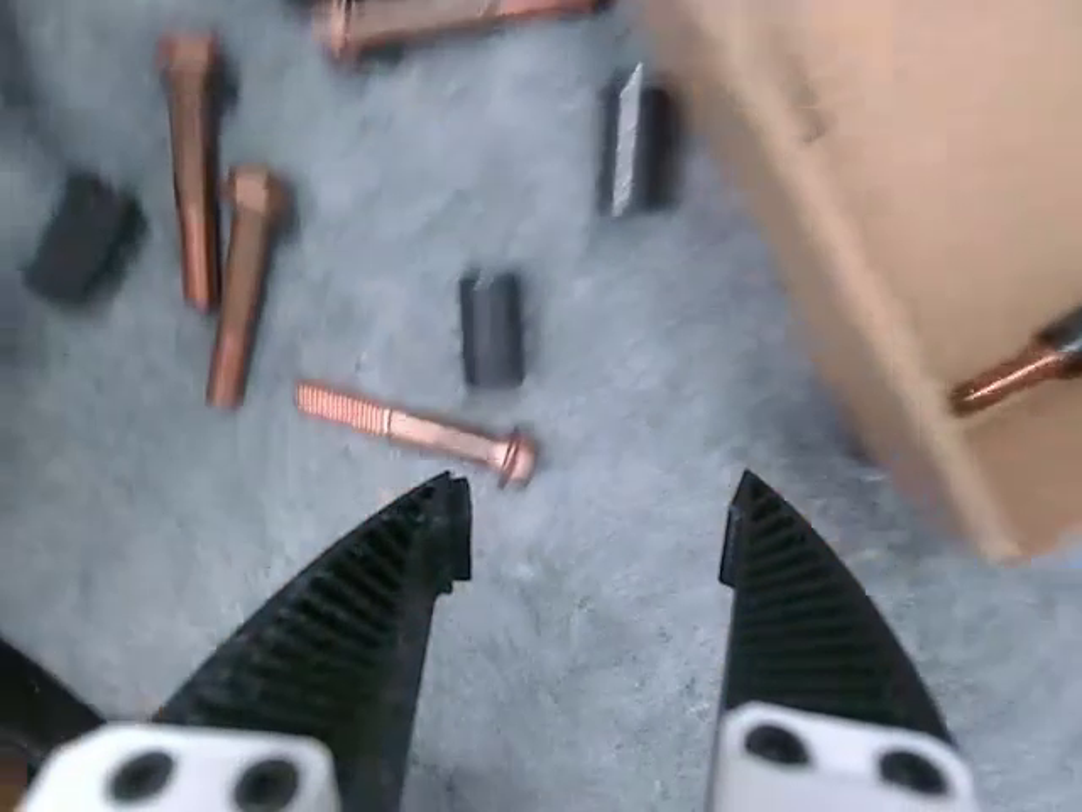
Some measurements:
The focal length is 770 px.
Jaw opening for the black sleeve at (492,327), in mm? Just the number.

18

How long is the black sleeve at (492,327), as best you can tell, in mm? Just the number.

34

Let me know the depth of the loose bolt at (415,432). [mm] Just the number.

234

